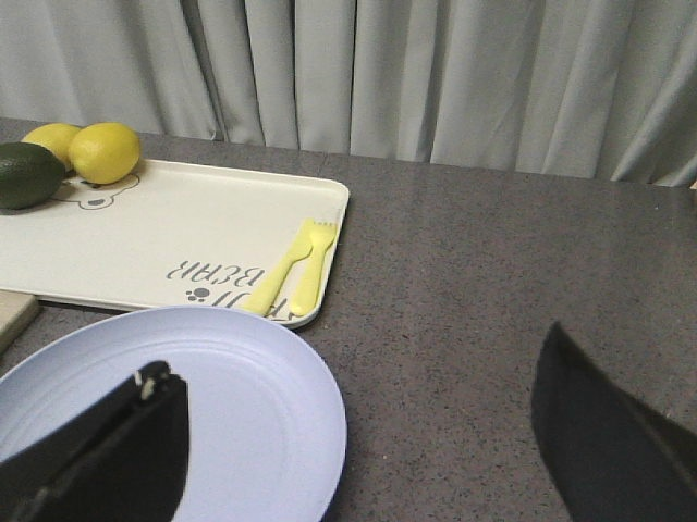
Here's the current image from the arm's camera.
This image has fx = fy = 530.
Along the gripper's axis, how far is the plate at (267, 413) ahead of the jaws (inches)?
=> 7.9 inches
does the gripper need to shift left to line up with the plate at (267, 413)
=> Yes
